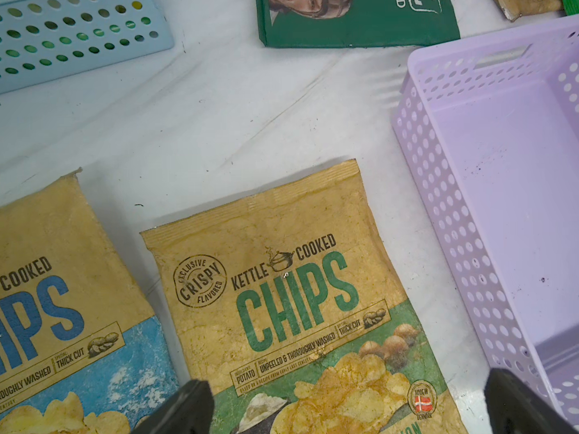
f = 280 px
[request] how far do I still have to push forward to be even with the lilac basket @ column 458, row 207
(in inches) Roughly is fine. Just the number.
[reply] 6
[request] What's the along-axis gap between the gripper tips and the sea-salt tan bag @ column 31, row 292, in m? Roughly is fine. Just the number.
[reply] 0.12
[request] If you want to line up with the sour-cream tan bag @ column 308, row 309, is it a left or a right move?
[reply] left
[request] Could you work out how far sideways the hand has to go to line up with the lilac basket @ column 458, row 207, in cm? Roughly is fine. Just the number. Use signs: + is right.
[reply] 11
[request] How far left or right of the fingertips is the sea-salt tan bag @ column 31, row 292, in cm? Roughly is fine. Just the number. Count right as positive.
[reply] -25
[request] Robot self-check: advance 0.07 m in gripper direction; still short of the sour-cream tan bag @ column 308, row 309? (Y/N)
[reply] Y
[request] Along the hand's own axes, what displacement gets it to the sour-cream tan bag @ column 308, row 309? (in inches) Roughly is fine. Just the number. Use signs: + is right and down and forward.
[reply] -1, 4, 5
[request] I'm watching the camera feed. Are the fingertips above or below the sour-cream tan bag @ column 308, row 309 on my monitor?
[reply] below
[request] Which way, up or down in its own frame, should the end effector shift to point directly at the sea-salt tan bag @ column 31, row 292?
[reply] down
